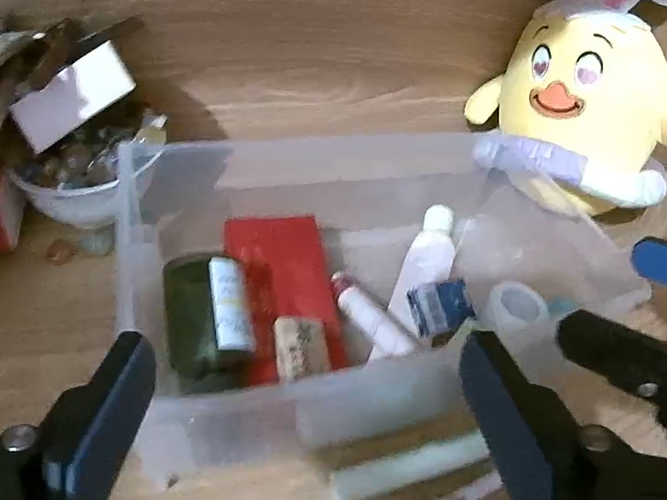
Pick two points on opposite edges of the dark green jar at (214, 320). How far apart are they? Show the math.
True size: about 3.9 cm
Edge pixels: (166, 326), (251, 317)
Size in pixels = sqrt((251 - 166)^2 + (326 - 317)^2) = 85 px
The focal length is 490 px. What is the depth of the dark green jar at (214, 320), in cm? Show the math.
Depth = focal length * true size / size in pixels = 490 * 3.9 / 85 = 22.5 cm
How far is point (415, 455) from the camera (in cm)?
20.2
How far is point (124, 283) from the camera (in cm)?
18.0
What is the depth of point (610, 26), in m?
0.309
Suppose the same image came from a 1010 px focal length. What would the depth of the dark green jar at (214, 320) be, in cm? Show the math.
Depth = focal length * true size / size in pixels = 1010 * 3.9 / 85 = 46.3 cm
